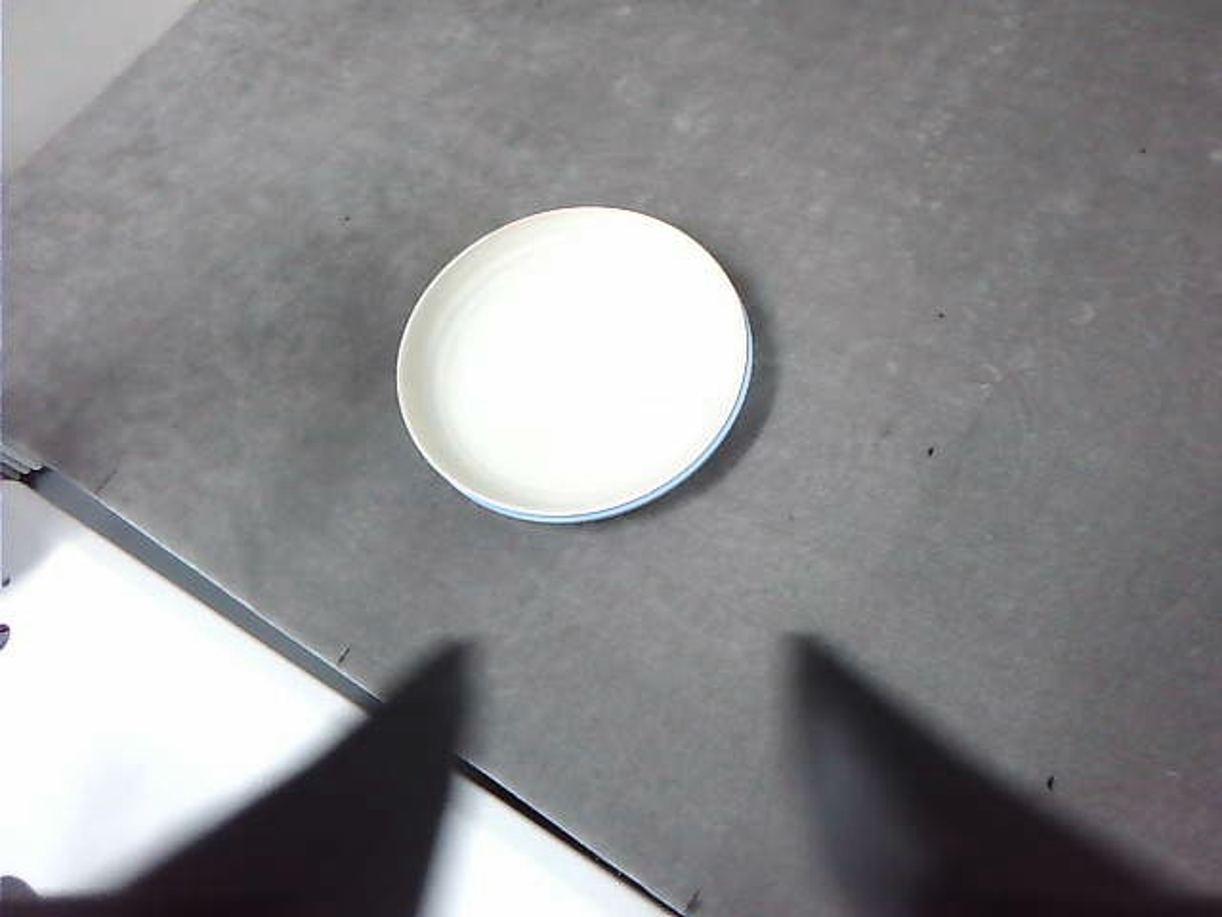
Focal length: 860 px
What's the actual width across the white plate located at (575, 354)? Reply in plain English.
The real width of the white plate located at (575, 354) is roughly 20.2 cm.
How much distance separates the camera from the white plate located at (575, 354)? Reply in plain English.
From the lens, the white plate located at (575, 354) is about 51.1 cm away.
